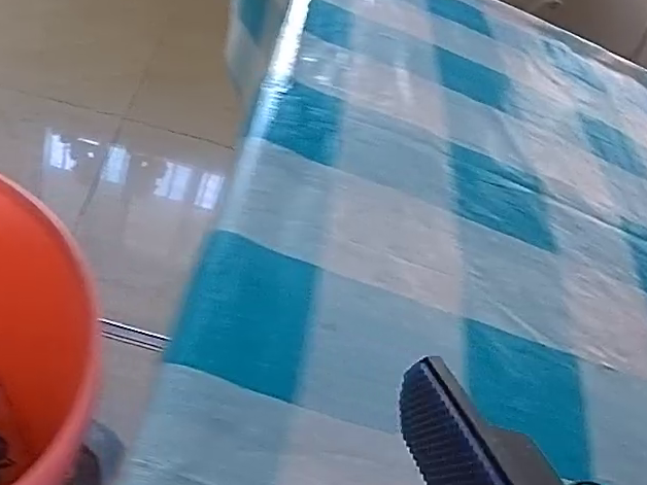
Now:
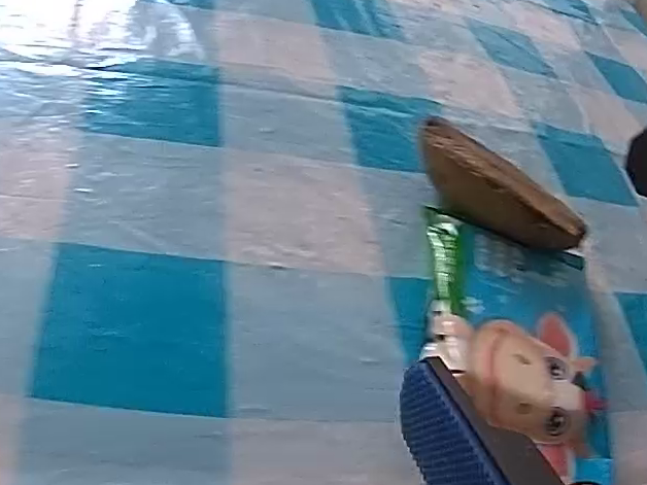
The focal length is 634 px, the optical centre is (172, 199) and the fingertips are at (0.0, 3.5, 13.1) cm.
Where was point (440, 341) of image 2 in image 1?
out of view
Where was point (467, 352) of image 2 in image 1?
out of view
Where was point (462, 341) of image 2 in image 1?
out of view
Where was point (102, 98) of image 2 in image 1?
[464, 186]
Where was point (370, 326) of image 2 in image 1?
out of view
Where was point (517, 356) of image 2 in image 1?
out of view
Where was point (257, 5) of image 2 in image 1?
[550, 124]
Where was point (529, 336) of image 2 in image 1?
out of view
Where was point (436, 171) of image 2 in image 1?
out of view
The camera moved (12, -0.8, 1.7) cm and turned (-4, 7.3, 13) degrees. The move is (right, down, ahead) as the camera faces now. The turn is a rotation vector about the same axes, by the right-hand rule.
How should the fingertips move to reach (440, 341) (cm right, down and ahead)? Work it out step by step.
Same point in image 1: out of view, so can't triangulate
Estimated depth ≈ 18.0 cm
Right of the camera ≈ 8.3 cm
Down from the camera ≈ 4.4 cm
From the fingertips = (right, down, depth) − fingertips = (8.3, 4.4, 18.0) − (0.0, 3.5, 13.1) = (8.3, 0.9, 4.9) cm
Between the fingers? no
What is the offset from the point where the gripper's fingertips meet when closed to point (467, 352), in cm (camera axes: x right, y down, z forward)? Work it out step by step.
Same point in image 1: out of view, so can't triangulate
Estimated depth ≈ 17.1 cm
Right of the camera ≈ 8.8 cm
Down from the camera ≈ 4.6 cm
From the fingertips = (right, down, depth) − fingertips = (8.8, 4.6, 17.1) − (0.0, 3.5, 13.1) = (8.8, 1.1, 4.0) cm
Between the fingers? no
